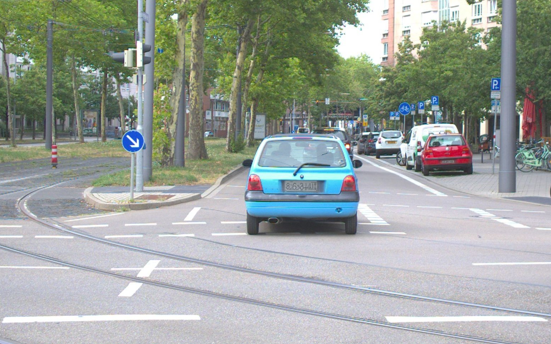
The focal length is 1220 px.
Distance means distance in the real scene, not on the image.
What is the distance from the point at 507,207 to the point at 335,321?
1676 centimetres

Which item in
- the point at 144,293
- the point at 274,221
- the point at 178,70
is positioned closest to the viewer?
the point at 144,293

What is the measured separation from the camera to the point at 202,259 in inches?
578

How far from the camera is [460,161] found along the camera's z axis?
41.4m

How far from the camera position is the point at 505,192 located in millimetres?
32280

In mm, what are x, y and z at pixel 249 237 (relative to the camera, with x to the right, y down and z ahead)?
(-367, 914, 17091)

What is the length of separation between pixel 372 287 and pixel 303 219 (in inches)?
159

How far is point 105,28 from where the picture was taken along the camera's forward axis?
77.7 metres

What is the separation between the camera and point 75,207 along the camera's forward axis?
76.5 ft

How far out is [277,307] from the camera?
35.9ft

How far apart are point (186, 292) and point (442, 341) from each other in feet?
10.7

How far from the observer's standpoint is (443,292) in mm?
11836

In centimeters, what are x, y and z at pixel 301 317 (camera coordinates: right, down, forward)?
(21, 122, 1028)

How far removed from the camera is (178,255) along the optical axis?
50.0 feet

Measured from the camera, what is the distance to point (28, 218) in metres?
20.7

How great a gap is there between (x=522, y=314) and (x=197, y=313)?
9.28ft

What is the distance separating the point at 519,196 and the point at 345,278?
18.5m

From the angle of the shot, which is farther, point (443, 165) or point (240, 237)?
point (443, 165)

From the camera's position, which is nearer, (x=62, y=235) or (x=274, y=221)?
(x=274, y=221)

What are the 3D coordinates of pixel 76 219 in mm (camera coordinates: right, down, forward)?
(-3331, 790, 20447)

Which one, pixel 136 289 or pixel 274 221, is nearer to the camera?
pixel 136 289

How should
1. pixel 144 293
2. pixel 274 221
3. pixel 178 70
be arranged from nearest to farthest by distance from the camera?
pixel 144 293
pixel 274 221
pixel 178 70

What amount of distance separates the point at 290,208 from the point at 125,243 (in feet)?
7.71
